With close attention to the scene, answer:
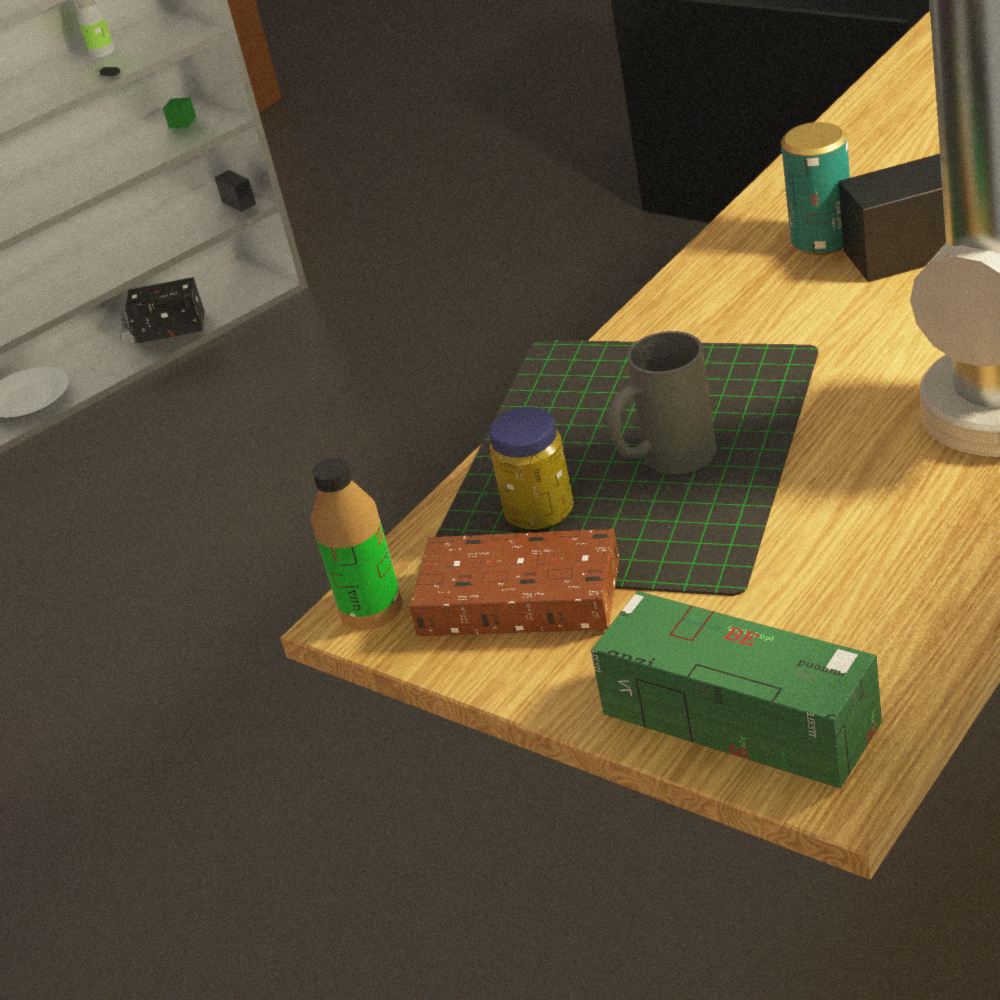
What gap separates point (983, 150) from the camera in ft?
4.816

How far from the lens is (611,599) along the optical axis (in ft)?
5.065

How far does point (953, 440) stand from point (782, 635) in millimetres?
340

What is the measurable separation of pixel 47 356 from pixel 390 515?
90.1 cm

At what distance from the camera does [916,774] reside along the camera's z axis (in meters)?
1.344

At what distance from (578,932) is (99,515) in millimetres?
1214

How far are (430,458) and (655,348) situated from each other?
1.309 meters

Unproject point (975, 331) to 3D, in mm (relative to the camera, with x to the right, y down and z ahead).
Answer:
(396, -140, 1553)

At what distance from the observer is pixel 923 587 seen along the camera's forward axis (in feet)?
4.921

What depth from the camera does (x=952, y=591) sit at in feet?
4.889

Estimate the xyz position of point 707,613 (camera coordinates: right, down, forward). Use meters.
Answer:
(0.158, 0.086, 1.417)

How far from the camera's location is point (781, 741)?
135.0cm

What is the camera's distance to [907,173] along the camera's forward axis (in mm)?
1863

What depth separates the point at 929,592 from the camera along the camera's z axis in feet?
4.902

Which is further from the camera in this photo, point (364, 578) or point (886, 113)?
point (886, 113)

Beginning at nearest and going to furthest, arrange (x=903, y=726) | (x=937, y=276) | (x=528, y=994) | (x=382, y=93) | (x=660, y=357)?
(x=903, y=726) < (x=937, y=276) < (x=660, y=357) < (x=528, y=994) < (x=382, y=93)

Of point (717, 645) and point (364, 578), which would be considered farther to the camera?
point (364, 578)
